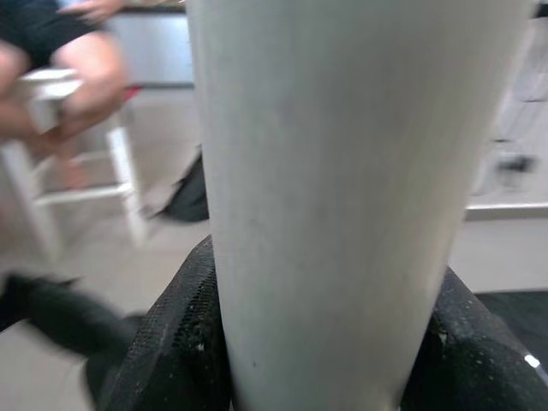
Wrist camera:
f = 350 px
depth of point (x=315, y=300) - 2.0 inches
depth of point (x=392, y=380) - 2.3 inches
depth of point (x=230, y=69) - 1.8 inches
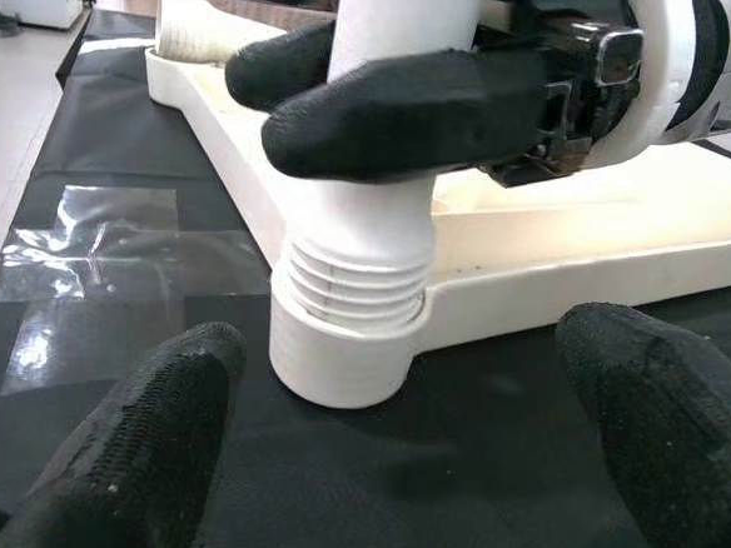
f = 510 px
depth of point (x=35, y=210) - 10.6 inches
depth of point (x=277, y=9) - 43.2 inches
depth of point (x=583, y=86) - 4.8 inches
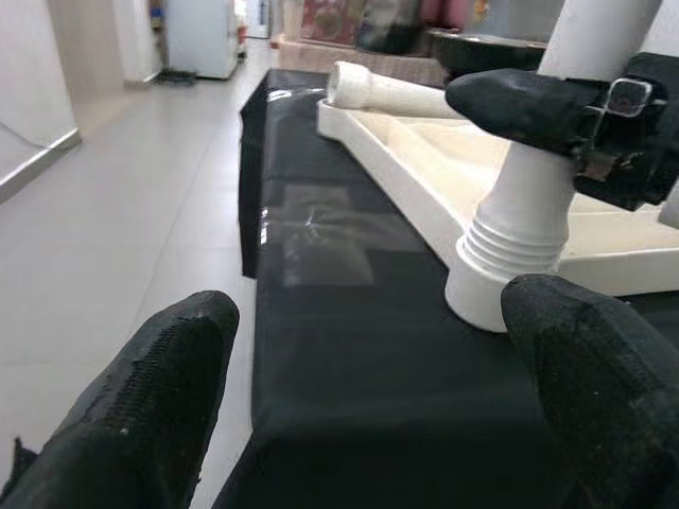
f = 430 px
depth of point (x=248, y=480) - 8.0 inches
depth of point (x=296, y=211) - 14.4 inches
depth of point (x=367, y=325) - 9.9 inches
